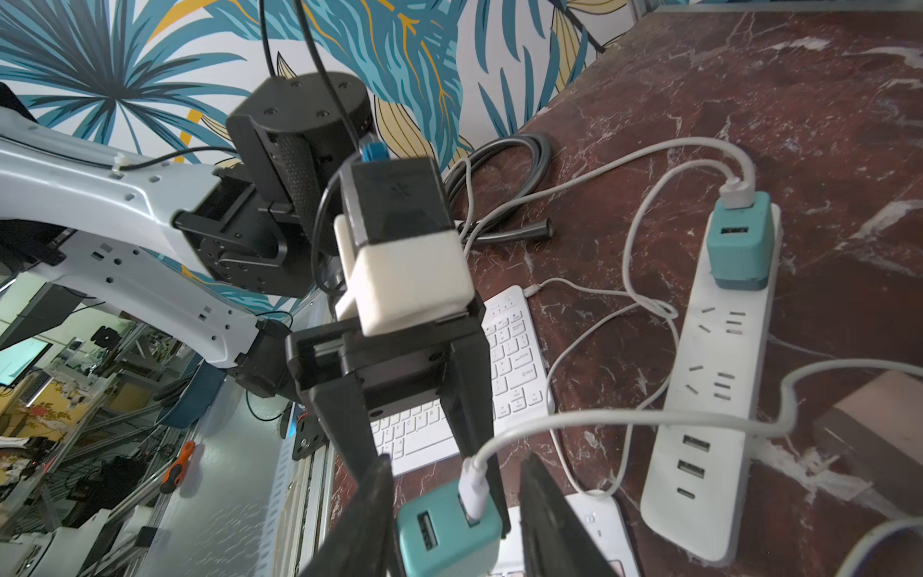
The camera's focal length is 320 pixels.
Operator: Should the camera swing left or right to carry the power strip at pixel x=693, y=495 away from the centre of the view?
Robot: Left
Operator: If the picture loses rows of pixels from its bottom, does the power strip outlast the teal cube-shaped USB charger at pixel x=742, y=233?
Robot: No
